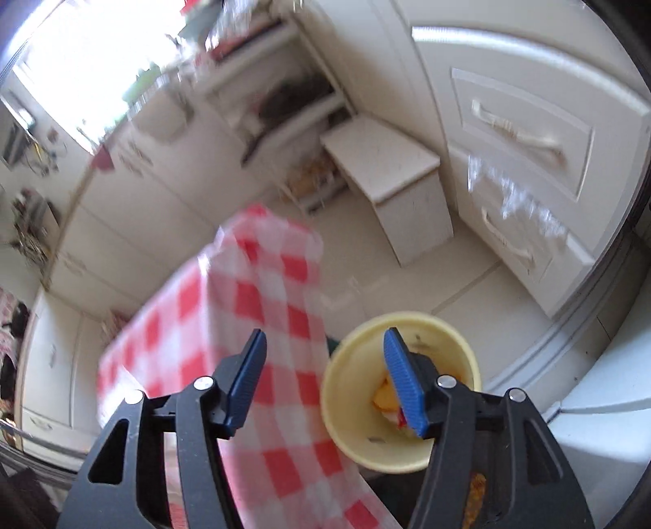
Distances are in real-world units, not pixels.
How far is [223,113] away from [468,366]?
0.985 metres

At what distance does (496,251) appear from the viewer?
0.443m

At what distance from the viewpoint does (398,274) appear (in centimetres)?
64.9

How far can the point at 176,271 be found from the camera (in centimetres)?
118.4

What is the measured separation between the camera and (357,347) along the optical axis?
369mm

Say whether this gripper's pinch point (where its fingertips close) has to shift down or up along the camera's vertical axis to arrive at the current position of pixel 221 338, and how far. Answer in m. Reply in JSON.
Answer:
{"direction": "down", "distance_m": 0.035}

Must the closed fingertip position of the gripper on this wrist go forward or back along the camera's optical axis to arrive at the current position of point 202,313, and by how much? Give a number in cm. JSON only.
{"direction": "forward", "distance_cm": 13.6}

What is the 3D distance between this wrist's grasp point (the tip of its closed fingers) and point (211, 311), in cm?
18.9

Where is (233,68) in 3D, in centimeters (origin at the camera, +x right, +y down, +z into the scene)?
(-24.7, -54.9, 47.1)

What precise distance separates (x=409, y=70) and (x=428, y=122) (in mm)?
115

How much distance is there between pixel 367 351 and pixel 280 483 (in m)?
0.254

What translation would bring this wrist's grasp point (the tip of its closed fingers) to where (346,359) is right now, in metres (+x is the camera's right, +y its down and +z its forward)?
(0.030, 0.093, 0.233)

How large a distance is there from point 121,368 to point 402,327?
0.518 metres

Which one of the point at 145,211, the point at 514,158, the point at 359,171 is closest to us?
the point at 514,158

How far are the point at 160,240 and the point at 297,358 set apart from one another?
1.037 m

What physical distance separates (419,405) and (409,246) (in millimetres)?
573

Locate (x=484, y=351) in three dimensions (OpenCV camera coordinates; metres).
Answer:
(0.350, 0.173, 0.452)

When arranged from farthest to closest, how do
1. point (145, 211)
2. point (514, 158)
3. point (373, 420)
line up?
point (145, 211), point (373, 420), point (514, 158)

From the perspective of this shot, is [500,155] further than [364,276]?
No

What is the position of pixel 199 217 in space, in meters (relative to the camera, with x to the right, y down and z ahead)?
(-0.577, -0.253, 1.019)

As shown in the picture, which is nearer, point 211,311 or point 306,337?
point 211,311

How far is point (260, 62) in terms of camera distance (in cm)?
62.5

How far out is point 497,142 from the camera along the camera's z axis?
24.8 centimetres

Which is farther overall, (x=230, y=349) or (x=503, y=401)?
(x=230, y=349)

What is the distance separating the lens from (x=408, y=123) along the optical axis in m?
0.469

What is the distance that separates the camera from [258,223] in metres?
0.433

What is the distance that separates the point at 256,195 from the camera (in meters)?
1.053
